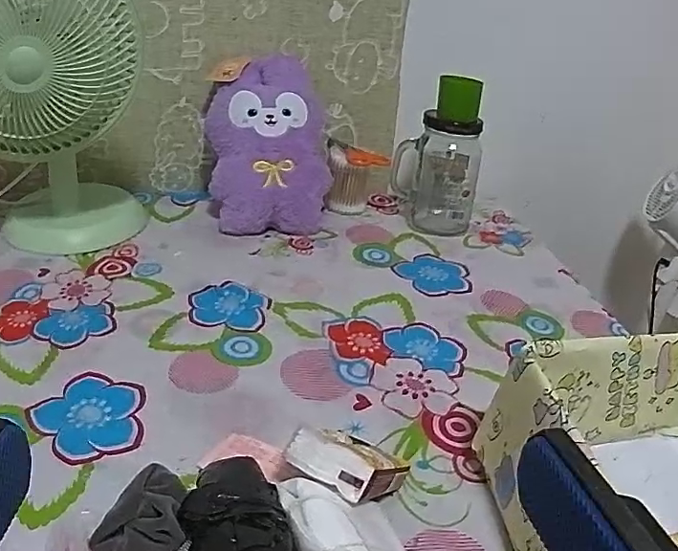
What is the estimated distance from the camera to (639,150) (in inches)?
34.47

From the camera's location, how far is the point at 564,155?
852 millimetres

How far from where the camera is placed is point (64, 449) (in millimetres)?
340

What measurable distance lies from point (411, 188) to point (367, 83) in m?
0.150

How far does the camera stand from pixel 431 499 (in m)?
0.345

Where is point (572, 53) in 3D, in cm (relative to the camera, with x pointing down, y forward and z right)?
(-32.0, 77.6, 35.1)

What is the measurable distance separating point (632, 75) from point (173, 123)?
0.697m

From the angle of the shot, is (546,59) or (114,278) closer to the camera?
(114,278)

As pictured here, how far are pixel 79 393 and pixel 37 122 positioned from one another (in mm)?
254

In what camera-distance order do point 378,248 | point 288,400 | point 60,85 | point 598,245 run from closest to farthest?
point 288,400 < point 60,85 < point 378,248 < point 598,245

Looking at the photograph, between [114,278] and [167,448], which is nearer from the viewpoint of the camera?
[167,448]

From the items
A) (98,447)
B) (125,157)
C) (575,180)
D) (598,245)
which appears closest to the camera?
(98,447)

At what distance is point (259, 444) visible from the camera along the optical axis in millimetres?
364

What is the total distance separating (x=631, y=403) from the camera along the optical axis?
1.180ft

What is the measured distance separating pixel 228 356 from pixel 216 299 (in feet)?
0.285

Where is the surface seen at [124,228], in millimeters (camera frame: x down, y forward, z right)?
(-52, 619, -236)

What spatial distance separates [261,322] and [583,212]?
0.639 metres

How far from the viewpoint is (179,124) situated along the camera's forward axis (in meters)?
0.715

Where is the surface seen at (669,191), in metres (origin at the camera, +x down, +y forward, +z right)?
(-0.118, 0.773, 0.497)

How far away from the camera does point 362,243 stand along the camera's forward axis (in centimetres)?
65.8

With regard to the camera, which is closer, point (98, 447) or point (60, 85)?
point (98, 447)

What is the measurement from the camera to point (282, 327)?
0.497 metres

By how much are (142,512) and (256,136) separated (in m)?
0.468
